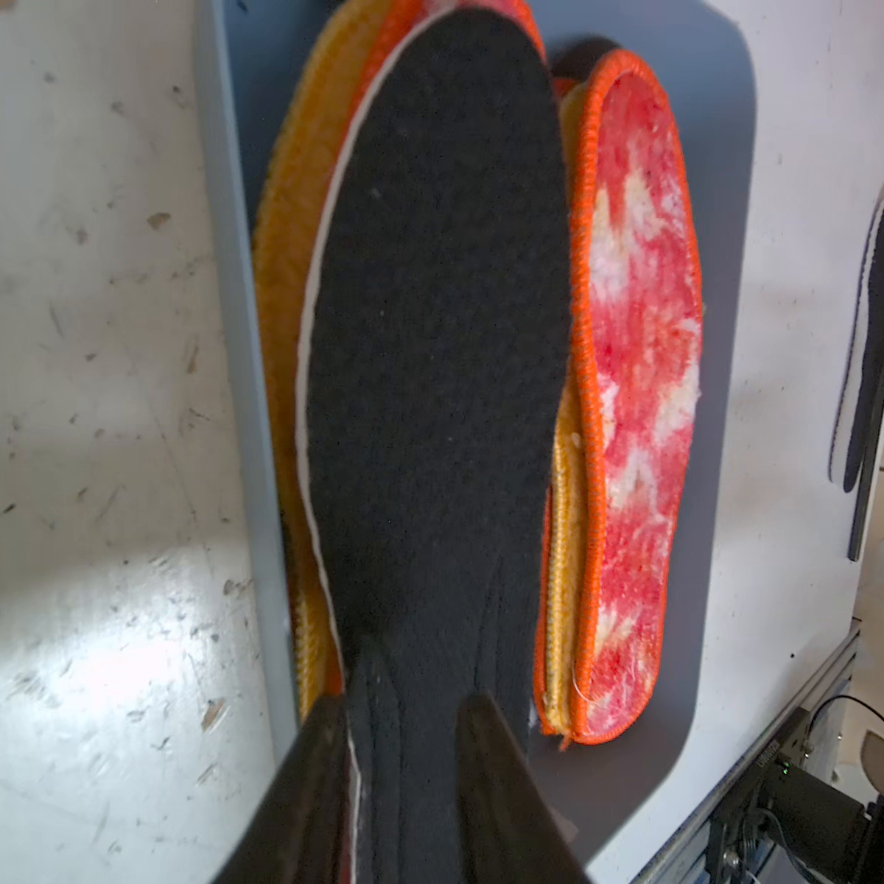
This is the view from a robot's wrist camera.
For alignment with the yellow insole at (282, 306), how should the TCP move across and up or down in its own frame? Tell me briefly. It's 2.6 centimetres left and 6.4 centimetres up.
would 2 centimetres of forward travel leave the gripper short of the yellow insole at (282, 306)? yes
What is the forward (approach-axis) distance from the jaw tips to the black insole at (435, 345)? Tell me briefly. The black insole at (435, 345): 4.1 centimetres.
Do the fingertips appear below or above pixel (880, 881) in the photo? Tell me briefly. The fingertips appear above pixel (880, 881) in the photo.
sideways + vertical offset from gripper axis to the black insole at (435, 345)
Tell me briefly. The move is 0.6 centimetres right and 5.7 centimetres up.
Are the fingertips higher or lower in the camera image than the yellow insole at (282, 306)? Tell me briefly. In the camera image, the fingertips appear lower than the yellow insole at (282, 306).
